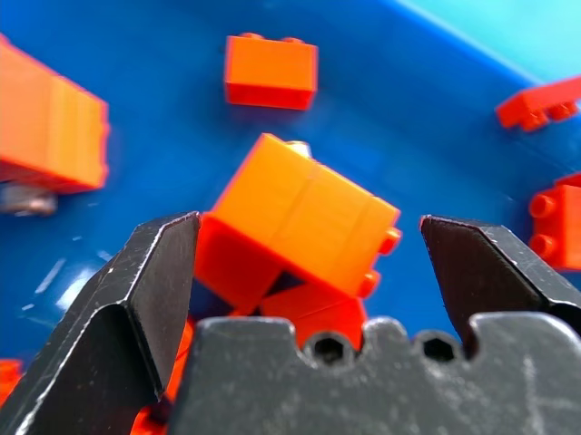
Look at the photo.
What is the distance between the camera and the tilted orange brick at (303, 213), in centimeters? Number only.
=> 10.5
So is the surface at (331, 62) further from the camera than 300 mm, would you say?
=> No
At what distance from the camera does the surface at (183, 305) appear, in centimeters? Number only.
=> 8.7
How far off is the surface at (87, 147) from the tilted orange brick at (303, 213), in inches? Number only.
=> 3.0
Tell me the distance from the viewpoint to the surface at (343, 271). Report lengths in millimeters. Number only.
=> 103
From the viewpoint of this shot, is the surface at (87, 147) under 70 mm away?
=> No
